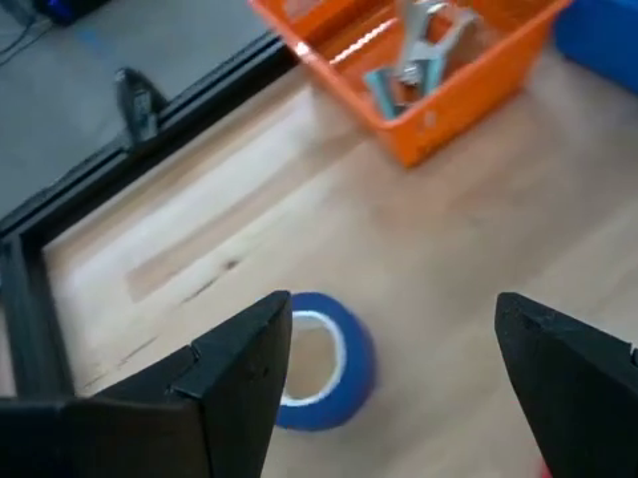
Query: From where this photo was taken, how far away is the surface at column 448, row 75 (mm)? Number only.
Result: 260
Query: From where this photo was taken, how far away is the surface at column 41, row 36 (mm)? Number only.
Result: 2421
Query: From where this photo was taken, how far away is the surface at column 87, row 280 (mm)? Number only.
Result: 300
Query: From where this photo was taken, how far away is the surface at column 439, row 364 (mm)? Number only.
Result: 202
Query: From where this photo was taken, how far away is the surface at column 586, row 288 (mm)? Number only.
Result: 194
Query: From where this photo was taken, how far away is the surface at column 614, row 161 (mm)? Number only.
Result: 215
